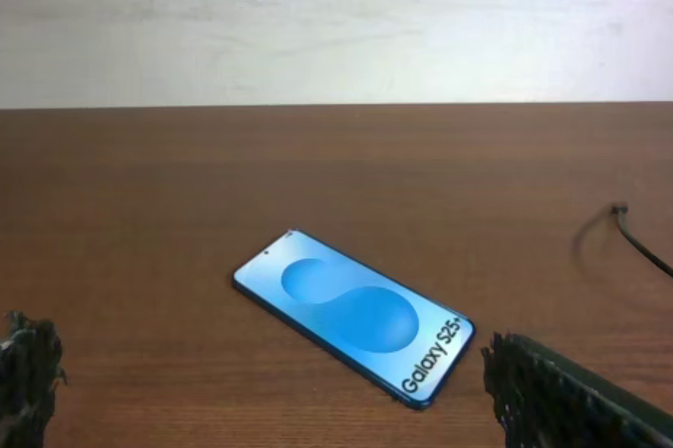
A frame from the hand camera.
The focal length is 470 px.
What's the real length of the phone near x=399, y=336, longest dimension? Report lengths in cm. 15.6cm
